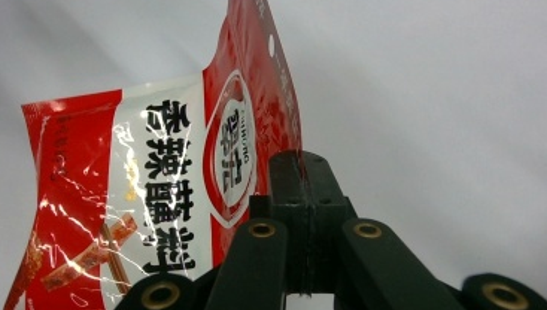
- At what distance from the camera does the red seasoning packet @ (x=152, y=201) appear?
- Looks like 188 mm.
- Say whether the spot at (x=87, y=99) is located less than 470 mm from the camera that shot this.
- Yes
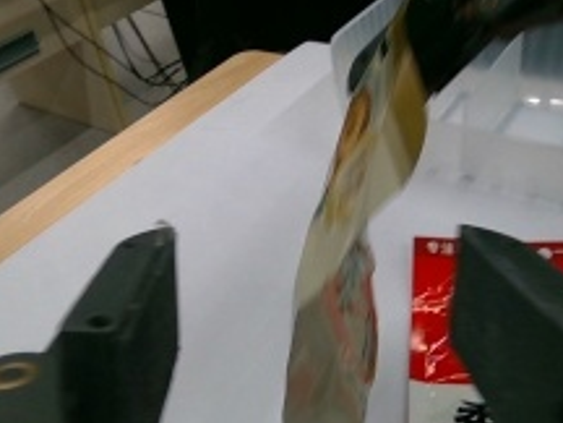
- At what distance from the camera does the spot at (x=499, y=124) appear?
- Looks like 485 mm.
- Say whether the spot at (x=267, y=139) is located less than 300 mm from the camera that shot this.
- No
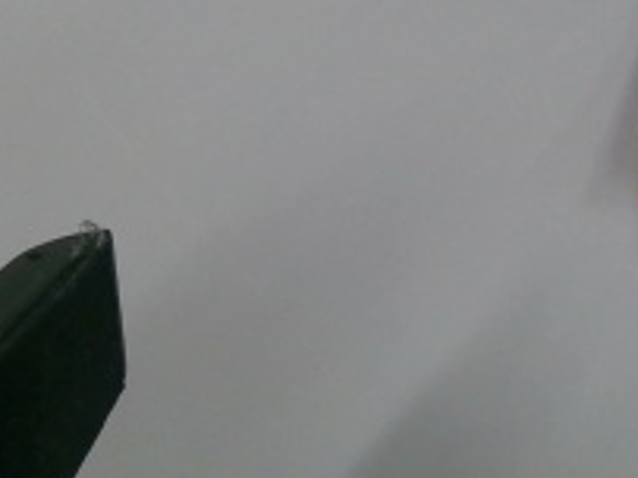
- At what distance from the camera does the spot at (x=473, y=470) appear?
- Looks like 147 mm.
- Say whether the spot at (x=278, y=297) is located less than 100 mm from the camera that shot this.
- No
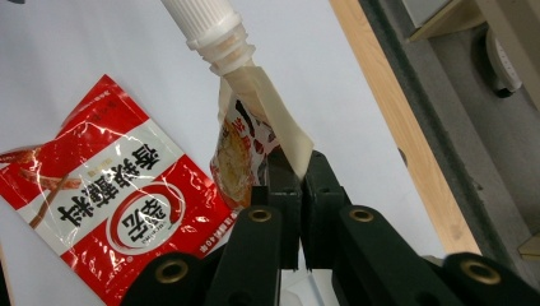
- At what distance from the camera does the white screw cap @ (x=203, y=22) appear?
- Looks like 78 mm.
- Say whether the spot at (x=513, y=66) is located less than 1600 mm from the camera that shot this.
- Yes
